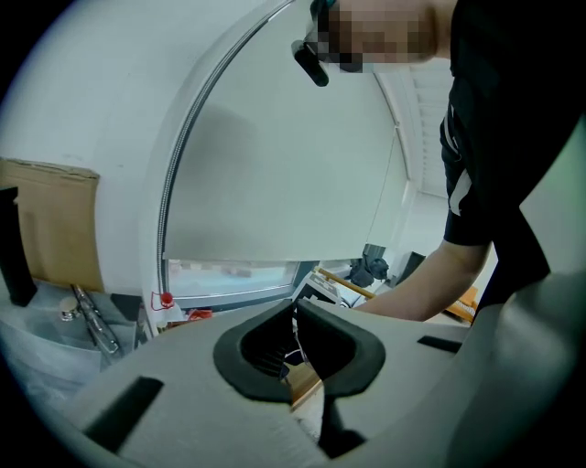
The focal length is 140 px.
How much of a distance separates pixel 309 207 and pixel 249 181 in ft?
1.15

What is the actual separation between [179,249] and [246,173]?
35.0 centimetres

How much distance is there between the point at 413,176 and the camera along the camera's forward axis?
2622 mm

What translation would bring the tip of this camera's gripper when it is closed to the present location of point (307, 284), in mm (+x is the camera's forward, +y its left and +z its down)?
(82, -14, 24)

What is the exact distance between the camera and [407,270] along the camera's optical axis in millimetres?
3044

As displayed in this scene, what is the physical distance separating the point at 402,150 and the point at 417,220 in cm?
218.1

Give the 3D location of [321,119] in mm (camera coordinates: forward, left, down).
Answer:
(592, -154, -584)

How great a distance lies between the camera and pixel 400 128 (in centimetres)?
142.6

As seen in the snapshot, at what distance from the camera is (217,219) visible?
0.44m

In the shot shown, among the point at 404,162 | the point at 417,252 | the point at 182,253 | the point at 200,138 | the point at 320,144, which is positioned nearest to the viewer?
the point at 200,138

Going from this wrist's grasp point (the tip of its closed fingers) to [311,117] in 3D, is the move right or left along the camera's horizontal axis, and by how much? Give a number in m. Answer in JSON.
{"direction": "right", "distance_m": 0.087}

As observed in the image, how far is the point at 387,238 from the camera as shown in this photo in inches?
94.03

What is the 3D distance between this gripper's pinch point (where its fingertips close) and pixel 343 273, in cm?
180.0

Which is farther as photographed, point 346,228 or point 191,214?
point 346,228

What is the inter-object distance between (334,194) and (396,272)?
12.378ft

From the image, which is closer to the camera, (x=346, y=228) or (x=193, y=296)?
(x=193, y=296)

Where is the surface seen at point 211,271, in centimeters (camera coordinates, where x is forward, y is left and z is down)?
(75.0, 48.3, 23.8)

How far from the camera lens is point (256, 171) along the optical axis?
19.00 inches

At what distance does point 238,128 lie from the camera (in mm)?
388

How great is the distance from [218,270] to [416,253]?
14.362 feet

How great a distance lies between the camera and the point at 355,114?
29.92 inches

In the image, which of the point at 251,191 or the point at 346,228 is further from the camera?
the point at 346,228

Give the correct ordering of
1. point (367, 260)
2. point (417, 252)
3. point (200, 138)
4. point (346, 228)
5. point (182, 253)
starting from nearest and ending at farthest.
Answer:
point (200, 138)
point (182, 253)
point (346, 228)
point (367, 260)
point (417, 252)

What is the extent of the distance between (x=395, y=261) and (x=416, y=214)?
1.44 metres

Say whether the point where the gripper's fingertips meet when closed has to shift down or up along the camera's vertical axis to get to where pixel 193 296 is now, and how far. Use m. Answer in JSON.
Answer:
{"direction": "down", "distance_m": 0.290}

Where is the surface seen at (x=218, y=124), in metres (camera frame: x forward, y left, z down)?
(0.344, 0.235, -0.342)

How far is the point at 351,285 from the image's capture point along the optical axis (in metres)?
0.58
